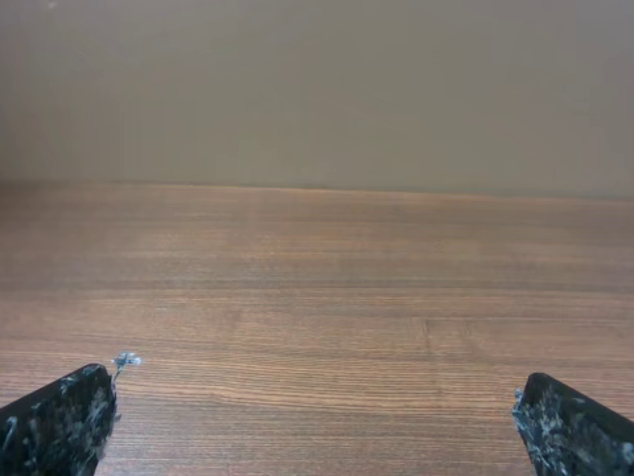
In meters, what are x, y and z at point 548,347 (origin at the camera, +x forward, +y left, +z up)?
(0.349, -0.192, -0.090)

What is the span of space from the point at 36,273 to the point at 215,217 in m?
0.199

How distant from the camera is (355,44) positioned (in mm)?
530

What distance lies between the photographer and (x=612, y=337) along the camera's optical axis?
1.179ft

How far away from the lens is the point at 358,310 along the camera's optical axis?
0.386 metres

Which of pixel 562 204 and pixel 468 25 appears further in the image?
pixel 562 204

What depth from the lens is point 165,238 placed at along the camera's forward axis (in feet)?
1.615

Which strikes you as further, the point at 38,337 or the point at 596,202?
the point at 596,202

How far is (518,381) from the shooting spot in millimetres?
317

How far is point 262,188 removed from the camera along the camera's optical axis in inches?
24.44

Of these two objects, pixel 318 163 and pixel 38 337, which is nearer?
pixel 38 337

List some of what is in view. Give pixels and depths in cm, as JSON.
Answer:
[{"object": "pale fleck", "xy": [126, 360], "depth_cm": 33.1}]

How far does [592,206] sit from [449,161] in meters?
0.206

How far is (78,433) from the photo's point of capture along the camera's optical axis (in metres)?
0.083

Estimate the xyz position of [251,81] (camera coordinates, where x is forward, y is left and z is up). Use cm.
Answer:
(55.9, 8.5, 20.4)

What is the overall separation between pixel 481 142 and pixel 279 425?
18.33 inches

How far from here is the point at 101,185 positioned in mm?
622

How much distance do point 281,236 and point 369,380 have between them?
0.751 ft
